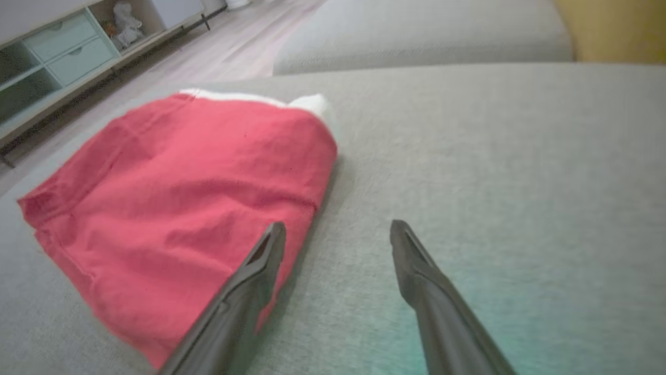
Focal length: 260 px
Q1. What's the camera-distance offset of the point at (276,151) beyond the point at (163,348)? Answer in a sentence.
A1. The range offset of the point at (276,151) beyond the point at (163,348) is 4.4 cm.

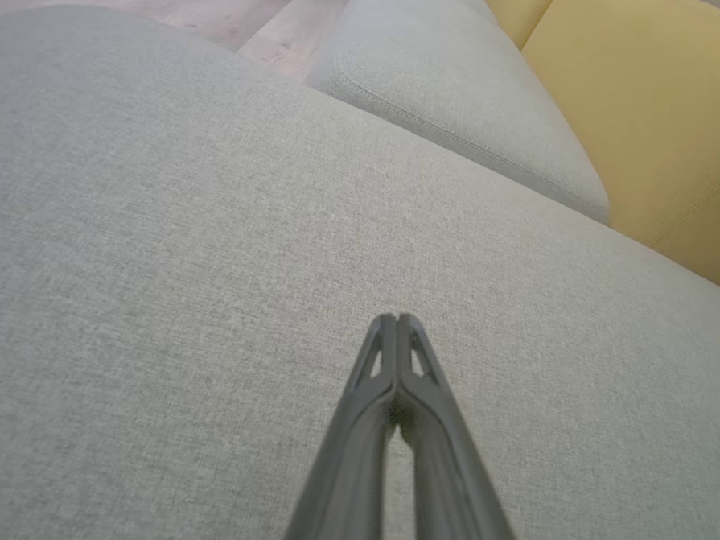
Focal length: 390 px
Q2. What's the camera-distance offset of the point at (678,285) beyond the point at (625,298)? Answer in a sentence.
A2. The range offset of the point at (678,285) beyond the point at (625,298) is 8.1 cm.

